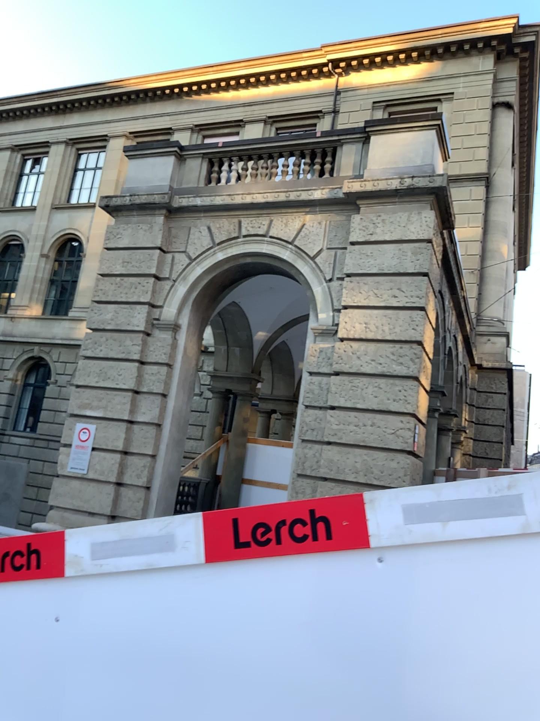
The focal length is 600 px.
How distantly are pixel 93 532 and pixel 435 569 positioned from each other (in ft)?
3.51

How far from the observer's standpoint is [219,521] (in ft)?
5.93

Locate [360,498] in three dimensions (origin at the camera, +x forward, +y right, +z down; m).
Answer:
(1.67, 0.25, 0.41)

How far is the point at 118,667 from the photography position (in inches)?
71.5

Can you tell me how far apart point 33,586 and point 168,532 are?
21.2 inches

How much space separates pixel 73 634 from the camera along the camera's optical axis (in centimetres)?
190

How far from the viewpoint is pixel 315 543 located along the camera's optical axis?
1695 millimetres

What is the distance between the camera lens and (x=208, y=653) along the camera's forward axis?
1732 millimetres

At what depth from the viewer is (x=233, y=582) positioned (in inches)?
69.2

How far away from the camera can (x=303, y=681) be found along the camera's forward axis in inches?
63.9

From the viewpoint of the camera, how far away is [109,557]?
1.89 metres

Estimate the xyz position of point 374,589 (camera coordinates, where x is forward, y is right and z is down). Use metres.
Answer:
(1.62, 0.28, 0.64)

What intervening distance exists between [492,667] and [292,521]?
0.61 m

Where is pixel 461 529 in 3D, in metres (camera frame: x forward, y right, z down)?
(1.58, 0.50, 0.46)

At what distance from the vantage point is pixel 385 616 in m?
1.60
